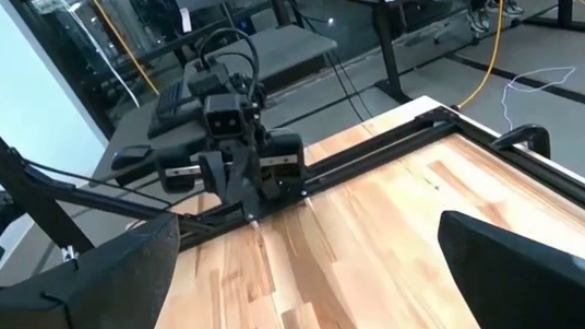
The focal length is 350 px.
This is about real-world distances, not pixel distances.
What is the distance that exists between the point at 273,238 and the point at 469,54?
3.02m

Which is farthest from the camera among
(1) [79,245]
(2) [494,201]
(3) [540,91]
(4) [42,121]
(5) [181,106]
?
(4) [42,121]

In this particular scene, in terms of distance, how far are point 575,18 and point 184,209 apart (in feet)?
11.40

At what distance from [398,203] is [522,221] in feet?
0.55

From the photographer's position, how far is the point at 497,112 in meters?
2.19

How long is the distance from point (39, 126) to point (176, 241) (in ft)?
11.42

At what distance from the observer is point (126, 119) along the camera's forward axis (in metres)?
1.38

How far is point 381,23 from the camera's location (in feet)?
8.28

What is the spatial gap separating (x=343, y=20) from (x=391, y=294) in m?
3.55

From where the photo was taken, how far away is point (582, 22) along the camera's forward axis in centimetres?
274.3

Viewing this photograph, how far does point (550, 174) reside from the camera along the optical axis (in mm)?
496

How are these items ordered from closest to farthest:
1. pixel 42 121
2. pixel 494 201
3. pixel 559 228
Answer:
pixel 559 228 → pixel 494 201 → pixel 42 121

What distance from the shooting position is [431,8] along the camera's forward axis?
3.49 meters

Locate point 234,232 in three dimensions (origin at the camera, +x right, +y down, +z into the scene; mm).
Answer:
(-109, 126, 657)

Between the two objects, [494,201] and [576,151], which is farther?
[576,151]

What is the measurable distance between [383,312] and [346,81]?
3.15 metres

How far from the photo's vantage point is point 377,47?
3726 millimetres

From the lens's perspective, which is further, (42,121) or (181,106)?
(42,121)

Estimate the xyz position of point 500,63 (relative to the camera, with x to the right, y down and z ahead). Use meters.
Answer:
(1.565, -0.757, 2.691)

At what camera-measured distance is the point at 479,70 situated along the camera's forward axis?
270.7 cm

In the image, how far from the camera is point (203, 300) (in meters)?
0.54

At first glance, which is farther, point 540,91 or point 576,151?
point 540,91

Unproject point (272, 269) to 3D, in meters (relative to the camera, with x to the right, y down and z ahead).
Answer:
(-0.032, 0.163, 0.548)
